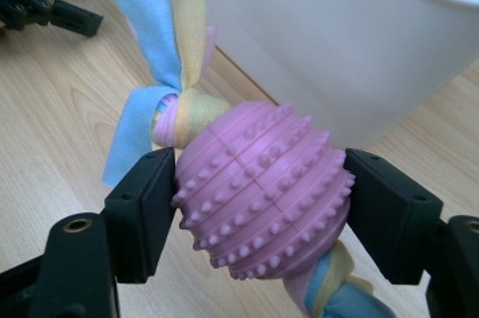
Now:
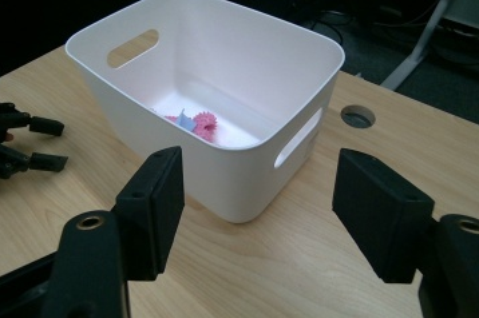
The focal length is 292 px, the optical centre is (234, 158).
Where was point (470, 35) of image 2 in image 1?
out of view
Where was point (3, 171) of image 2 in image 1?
[13, 17]
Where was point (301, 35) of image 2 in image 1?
out of view
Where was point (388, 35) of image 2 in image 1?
out of view
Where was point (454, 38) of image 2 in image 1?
out of view
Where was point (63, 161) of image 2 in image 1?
[97, 20]
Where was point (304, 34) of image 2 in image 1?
out of view
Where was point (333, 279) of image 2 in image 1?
hidden
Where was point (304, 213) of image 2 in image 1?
[427, 153]
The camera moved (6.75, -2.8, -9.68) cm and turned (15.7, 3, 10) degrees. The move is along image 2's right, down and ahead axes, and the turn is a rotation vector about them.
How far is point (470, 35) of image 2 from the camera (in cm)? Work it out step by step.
In image 1: out of view, so can't triangulate
Estimated depth ≈ 164.2 cm
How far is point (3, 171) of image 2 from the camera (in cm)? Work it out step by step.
In image 1: (13, 17)
Lens distortion: small
With the camera's turn undone = (13, 17) rotated by (-15.7, -3, -10) degrees = (-9, 141)
Parallax in y = 141 − 171 = -30 px
Pixels from centre = 141 − 158 = -17 px
Depth = (focal length × move down − pixels from centre × move ahead) ÷ parallax = (292 × (-2.8) − (-17) × (-9.68)) ÷ (-30) = (-817.6 − 164.56) ÷ (-30) = -982.16 ÷ (-30) = 32.7 cm
